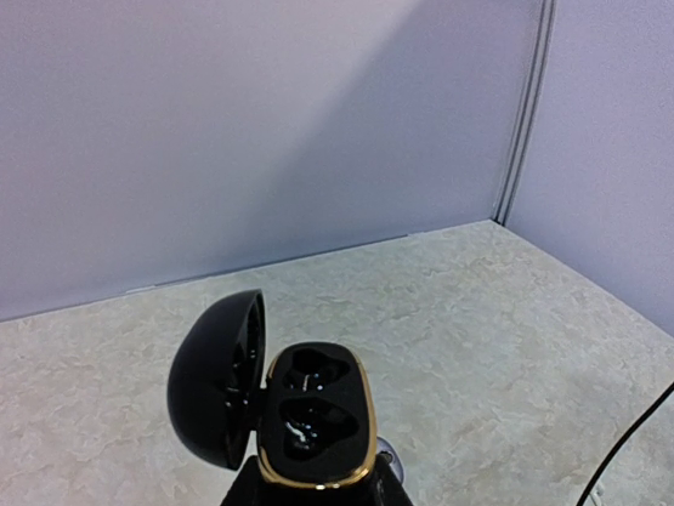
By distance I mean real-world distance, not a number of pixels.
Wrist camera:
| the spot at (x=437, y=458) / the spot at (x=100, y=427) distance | 0.332 m |
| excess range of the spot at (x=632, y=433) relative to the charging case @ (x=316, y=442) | 0.313 m |
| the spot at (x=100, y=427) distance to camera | 0.332 m |
